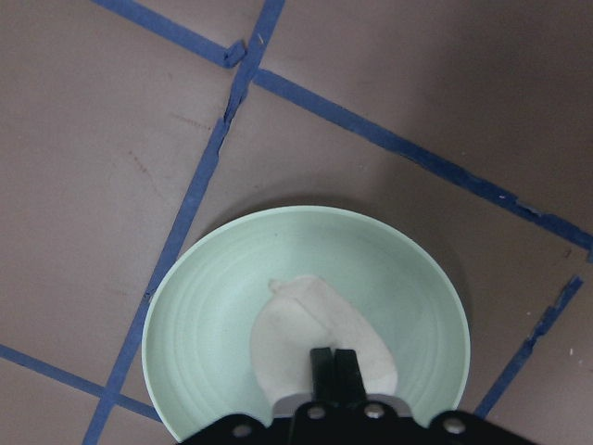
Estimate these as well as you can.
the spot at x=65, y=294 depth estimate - 279 millimeters
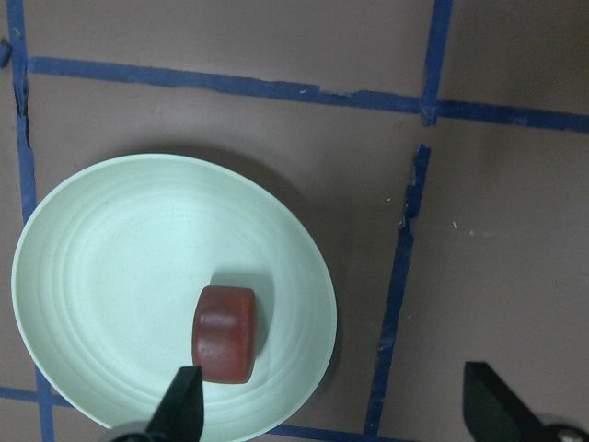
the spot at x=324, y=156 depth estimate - 253 millimeters
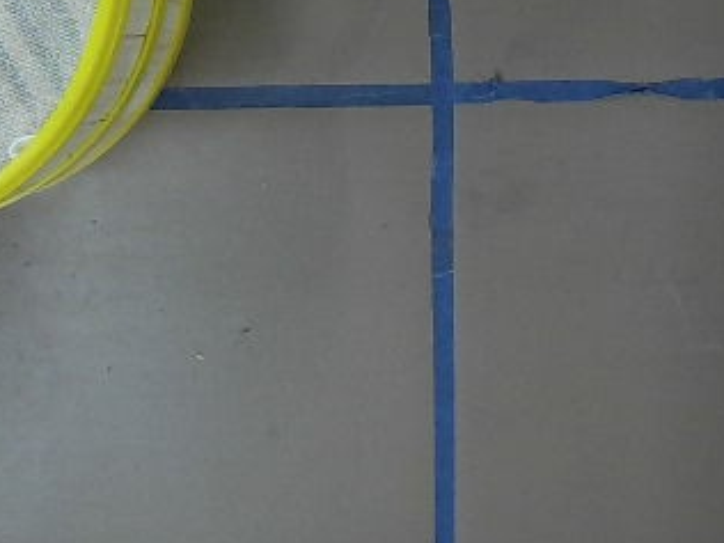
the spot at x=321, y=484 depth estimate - 523 millimeters
